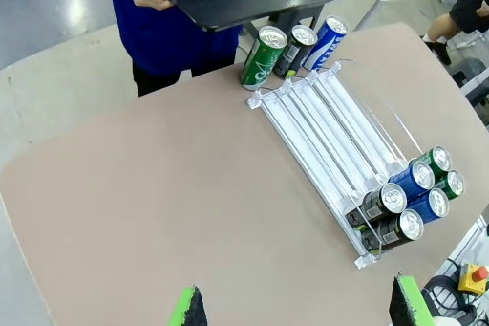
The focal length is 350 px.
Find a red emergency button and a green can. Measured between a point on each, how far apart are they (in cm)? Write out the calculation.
Red emergency button: at (480, 274), depth: about 79.4 cm
Green can: at (270, 41), depth: about 55.0 cm
Offset in the image plane: about 73.8 cm
Depth offset = 79.4 - 55.0 = 24.4 cm
Distance = sqrt(offset in the image plane^2 + depth offset^2) = sqrt(73.8^2 + 24.4^2) = 77.7 cm
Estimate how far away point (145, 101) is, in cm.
57.3
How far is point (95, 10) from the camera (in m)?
1.605
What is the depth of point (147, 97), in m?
0.576
